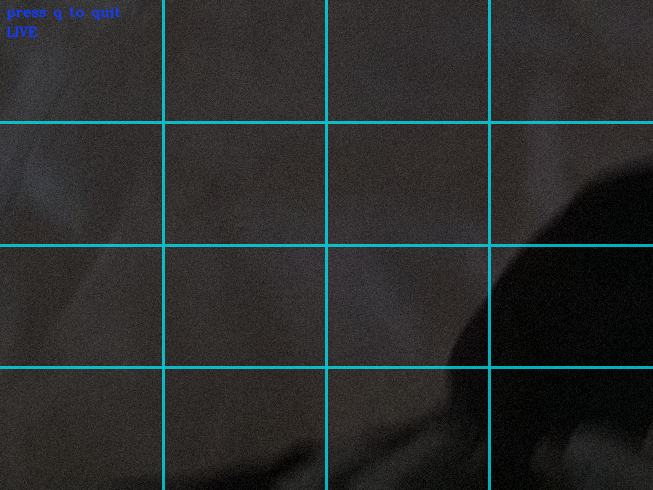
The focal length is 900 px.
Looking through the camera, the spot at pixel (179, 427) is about 455 millimeters away.
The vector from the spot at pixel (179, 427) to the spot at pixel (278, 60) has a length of 309 millimeters.
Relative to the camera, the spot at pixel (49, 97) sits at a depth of 802 millimeters.
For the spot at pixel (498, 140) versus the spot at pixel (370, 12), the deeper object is the spot at pixel (370, 12).
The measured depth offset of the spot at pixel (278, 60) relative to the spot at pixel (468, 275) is 233 millimeters.
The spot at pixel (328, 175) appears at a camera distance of 548 millimeters.
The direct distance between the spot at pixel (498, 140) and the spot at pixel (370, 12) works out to 201 millimeters.
